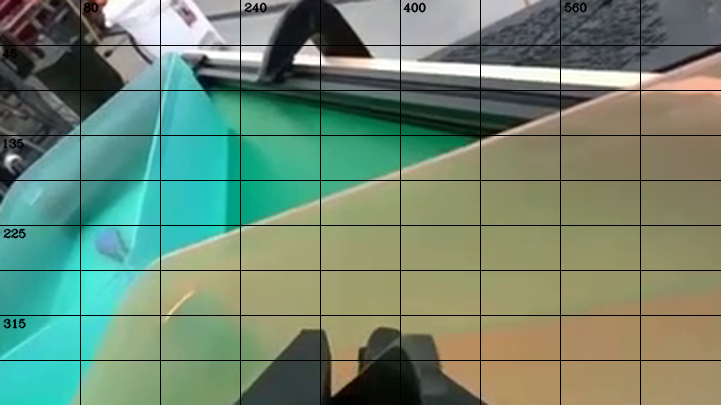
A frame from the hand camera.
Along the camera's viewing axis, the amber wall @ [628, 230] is 7 inches out.
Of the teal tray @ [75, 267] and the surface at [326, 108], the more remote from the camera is the teal tray @ [75, 267].
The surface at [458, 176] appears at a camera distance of 7 inches.
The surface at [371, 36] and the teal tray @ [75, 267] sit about 90 inches from each other.
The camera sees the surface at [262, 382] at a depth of 3 inches.
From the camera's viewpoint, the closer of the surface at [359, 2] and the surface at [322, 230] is the surface at [322, 230].
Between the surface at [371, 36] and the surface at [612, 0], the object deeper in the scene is the surface at [371, 36].
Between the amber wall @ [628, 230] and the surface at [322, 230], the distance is 4 inches.
